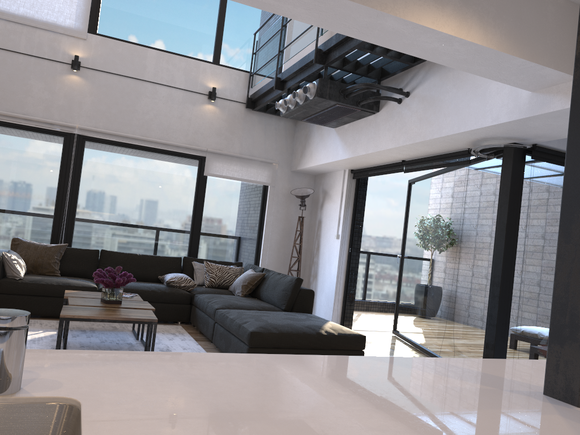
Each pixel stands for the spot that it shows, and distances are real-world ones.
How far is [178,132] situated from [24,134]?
1.81 metres

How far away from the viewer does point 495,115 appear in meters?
3.71

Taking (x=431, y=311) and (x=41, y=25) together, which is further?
(x=41, y=25)

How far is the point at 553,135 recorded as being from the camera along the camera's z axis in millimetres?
3799

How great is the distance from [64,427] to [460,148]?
4337 millimetres

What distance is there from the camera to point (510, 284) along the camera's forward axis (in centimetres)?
416

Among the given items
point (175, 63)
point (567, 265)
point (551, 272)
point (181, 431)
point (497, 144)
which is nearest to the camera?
point (181, 431)

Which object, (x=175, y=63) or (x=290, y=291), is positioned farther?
(x=175, y=63)

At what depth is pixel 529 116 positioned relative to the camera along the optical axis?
3.42 meters

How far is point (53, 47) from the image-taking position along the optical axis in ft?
19.8

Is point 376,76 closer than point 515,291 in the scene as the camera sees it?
No

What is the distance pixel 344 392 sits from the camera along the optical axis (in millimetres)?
1064

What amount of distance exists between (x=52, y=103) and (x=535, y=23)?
530 cm

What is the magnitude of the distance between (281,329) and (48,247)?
3113 mm

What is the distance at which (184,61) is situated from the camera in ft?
21.8

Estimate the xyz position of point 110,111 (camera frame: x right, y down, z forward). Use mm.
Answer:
(-2253, -1420, 6292)

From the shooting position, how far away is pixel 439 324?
524 centimetres

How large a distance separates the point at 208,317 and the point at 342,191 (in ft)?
8.62

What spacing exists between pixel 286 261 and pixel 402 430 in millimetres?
6376

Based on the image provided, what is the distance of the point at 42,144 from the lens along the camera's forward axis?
6.08 metres

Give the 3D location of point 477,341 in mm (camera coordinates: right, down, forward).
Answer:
(1652, 1021, 4420)

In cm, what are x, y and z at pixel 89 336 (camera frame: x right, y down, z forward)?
(-175, 97, 439)

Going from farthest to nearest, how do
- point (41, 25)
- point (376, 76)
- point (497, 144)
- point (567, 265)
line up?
point (41, 25)
point (376, 76)
point (497, 144)
point (567, 265)
